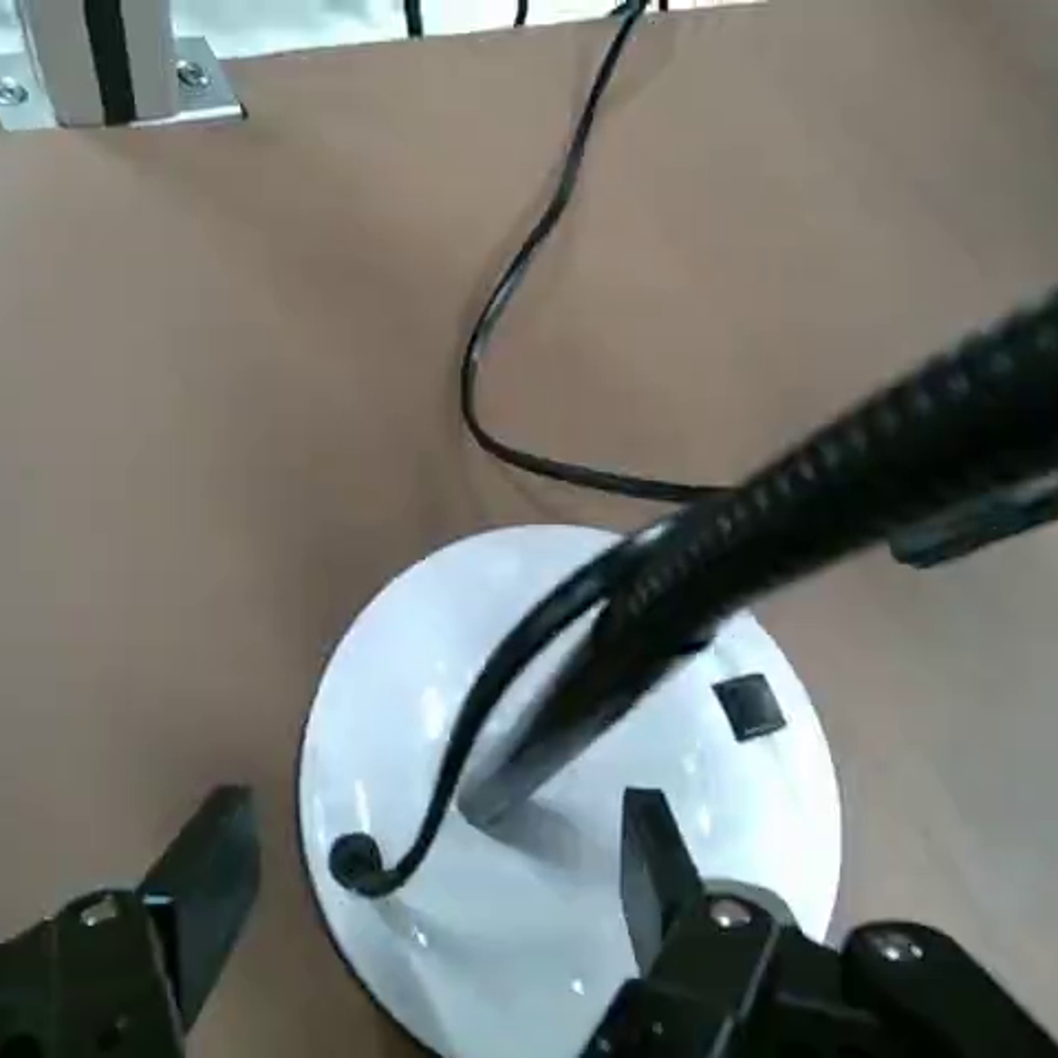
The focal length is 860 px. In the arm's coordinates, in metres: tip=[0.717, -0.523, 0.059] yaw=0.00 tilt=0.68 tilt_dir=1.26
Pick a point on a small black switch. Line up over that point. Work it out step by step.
Small black switch: pixel (746, 708)
Going straight down, the gripper lands at: (443, 818)
Offset right in the image ≈ 0.089 m
Offset up in the image ≈ 0.041 m
Image right, in the arm's axes = (cos(yaw), sin(yaw)) = (cos(0.00), sin(0.00)) = (1.000, 0.000)
Image up, in the arm's axes = (-sin(yaw), cos(yaw)) = (0.000, 1.000)
Move = offset right × image right + offset up × image up = 0.089 × (1.000, 0.000) + 0.041 × (0.000, 1.000) = (0.089, 0.041) m
Goal = tip + move = (0.717, -0.523) + (0.089, 0.041) = (0.806, -0.482) m
Distance to move = √(0.089² + 0.041²) = 0.098 m
Lined up to begin with (within 0.02 m)? 0.098 ≥ 0.02, so no
